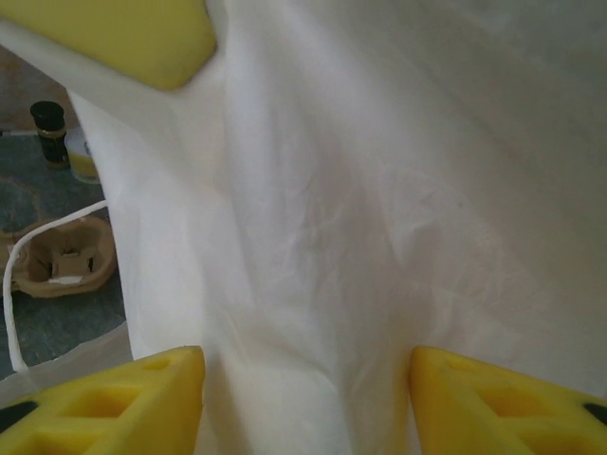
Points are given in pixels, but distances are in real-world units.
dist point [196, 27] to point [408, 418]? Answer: I'd say 10.2 centimetres.
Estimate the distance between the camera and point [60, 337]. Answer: It's roughly 44.4 centimetres from the lens.
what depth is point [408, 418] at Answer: Point [408, 418] sits about 9.5 centimetres away.
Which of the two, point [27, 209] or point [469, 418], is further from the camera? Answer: Point [27, 209], by depth.
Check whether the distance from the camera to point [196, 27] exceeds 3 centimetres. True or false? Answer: True
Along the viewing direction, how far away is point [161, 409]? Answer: 6.6 centimetres, roughly.
